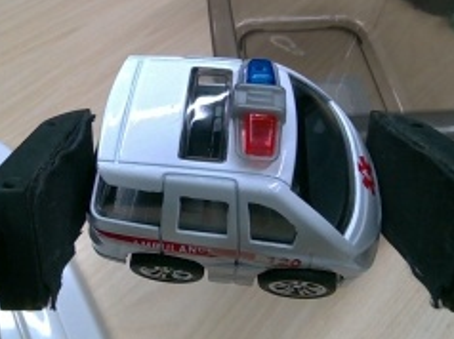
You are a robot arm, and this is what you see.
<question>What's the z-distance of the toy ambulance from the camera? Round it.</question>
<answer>0.08 m</answer>
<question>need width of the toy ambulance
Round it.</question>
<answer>0.06 m</answer>
